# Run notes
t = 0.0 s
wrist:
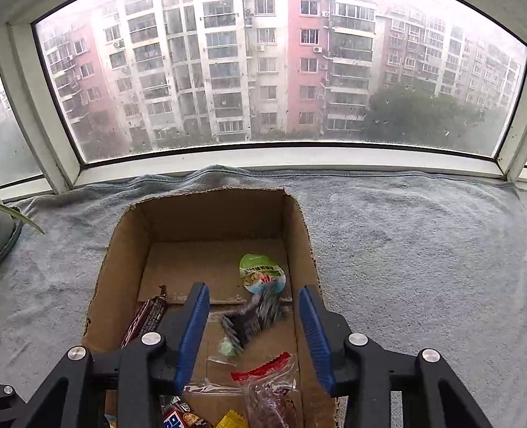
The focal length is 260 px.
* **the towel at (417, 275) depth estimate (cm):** 24
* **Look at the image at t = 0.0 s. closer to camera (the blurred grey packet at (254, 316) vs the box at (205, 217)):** blurred grey packet
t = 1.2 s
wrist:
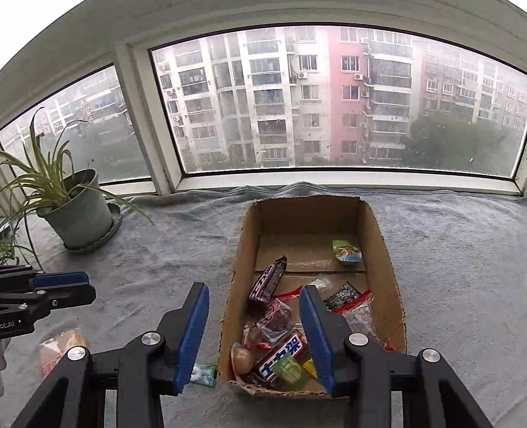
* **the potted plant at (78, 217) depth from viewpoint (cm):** 37
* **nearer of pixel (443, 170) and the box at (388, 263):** box at (388, 263)
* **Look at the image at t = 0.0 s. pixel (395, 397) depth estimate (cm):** 16
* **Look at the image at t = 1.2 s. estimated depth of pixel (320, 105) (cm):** 42
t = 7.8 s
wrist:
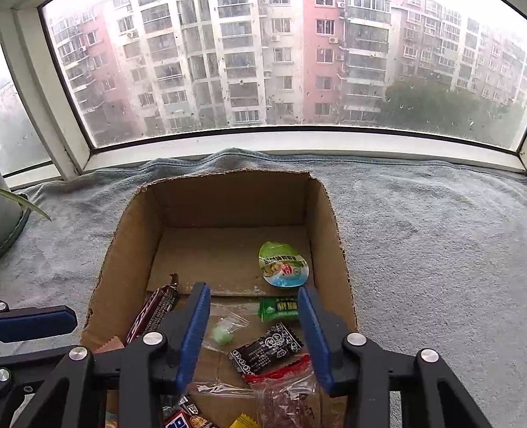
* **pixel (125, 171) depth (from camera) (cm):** 34
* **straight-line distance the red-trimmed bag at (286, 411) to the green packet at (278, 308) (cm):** 9
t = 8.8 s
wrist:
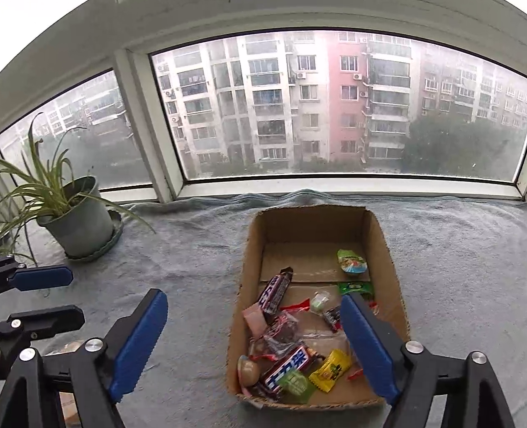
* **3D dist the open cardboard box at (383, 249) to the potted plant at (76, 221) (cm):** 48
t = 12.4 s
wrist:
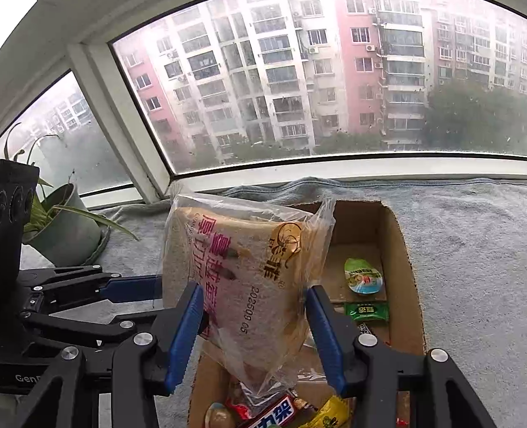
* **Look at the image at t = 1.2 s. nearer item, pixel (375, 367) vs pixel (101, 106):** pixel (375, 367)
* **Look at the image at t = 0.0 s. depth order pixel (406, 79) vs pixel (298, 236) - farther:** pixel (406, 79)
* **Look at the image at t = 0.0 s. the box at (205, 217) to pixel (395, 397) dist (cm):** 26
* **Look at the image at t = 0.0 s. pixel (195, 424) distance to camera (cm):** 13
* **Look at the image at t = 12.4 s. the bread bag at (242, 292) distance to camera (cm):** 11
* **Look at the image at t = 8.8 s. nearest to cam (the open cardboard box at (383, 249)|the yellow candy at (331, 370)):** yellow candy
